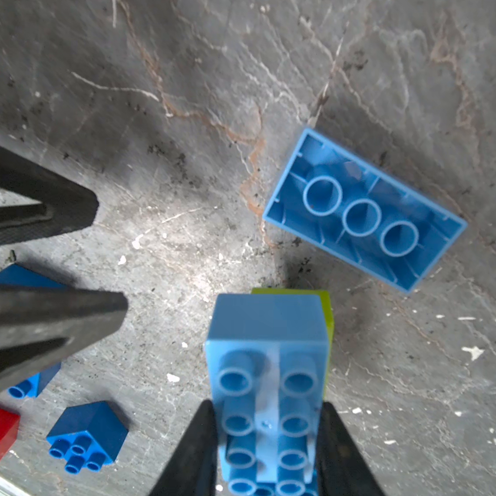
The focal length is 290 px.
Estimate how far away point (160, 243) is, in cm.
13.6
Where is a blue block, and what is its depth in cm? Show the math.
Location: (337, 202)
Edge pixels: (284, 172), (442, 254)
Apparent size = √((442 − 284)² + (254 − 172)²) = 178 px
Real size ≈ 6.3 cm
Depth = focal length × real size ÷ apparent size = 290 × 6.3 ÷ 178 = 10.3 cm
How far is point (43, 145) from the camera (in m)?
0.12
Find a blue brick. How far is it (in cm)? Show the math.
Location: (268, 343)
Edge pixels: (213, 400), (322, 400)
Apparent size = 322 − 213 = 109 px
Real size ≈ 3.2 cm
Depth = focal length × real size ÷ apparent size = 290 × 3.2 ÷ 109 = 8.5 cm
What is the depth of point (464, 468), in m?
0.20
